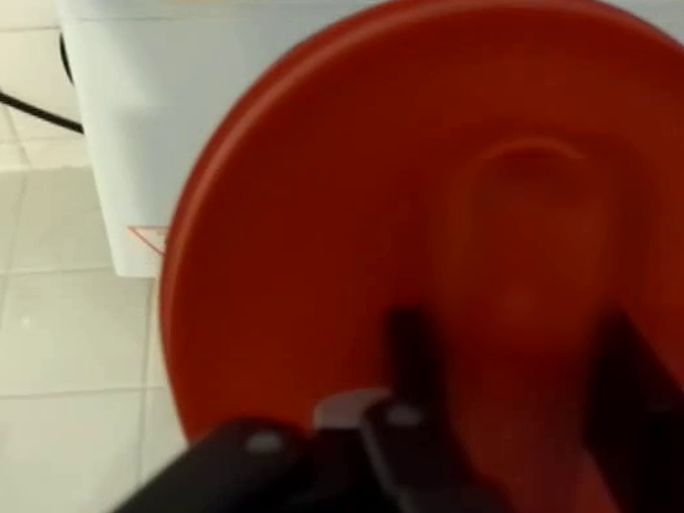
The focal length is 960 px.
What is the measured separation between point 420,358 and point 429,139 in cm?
3.7

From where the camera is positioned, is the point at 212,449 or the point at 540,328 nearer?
the point at 212,449

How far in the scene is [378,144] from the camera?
0.519 feet

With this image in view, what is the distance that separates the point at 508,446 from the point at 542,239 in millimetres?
37

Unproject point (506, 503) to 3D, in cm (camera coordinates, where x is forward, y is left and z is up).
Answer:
(10.1, -1.7, -2.6)

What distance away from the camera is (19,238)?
0.769 m

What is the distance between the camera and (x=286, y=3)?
45.5 centimetres

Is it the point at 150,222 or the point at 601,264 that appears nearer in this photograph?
the point at 601,264

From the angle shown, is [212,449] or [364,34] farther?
[364,34]

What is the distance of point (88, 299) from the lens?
724 millimetres

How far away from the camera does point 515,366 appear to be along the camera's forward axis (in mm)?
163

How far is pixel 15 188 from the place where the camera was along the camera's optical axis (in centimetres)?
80.5

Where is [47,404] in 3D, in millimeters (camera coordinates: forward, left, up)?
(664, 203, -103)

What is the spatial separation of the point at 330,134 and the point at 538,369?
53 mm

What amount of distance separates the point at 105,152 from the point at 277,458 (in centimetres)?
43.5

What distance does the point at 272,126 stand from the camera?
155 millimetres

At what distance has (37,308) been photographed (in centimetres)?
72.0

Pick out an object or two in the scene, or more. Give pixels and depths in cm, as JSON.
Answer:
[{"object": "red lid", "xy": [504, 239], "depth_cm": 16.0}]
